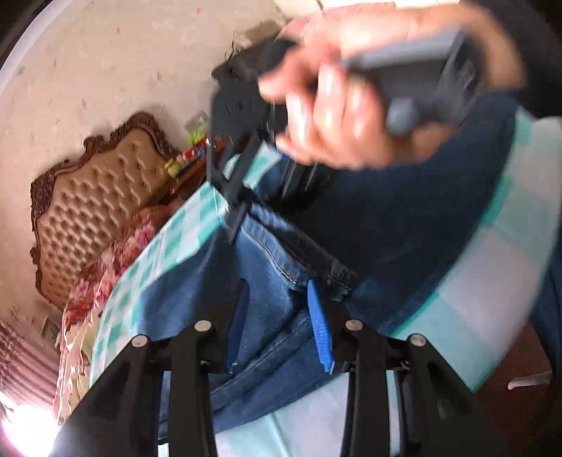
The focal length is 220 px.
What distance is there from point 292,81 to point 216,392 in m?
0.208

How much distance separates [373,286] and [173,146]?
60.48 inches

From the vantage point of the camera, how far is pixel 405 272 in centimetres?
11.4

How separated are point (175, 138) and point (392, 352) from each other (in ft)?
5.195

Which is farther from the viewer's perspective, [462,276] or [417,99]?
[462,276]

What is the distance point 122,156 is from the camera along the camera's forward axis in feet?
3.572

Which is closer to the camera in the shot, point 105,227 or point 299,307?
point 299,307

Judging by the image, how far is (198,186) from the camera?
1.050 meters

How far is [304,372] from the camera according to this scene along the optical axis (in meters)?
0.110

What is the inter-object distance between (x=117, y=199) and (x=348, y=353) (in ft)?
5.405

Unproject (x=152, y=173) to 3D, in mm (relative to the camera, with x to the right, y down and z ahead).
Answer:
(-852, -387, 1227)

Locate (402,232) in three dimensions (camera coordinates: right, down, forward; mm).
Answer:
(84, 1, 133)

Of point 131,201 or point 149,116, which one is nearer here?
point 149,116

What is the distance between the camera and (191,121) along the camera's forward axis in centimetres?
126.0

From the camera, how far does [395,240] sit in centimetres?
13.2

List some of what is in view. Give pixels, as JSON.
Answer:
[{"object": "green-and-white checked cloth", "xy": [165, 253]}]

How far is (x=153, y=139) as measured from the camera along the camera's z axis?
3.785 ft

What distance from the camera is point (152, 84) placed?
101.8 cm
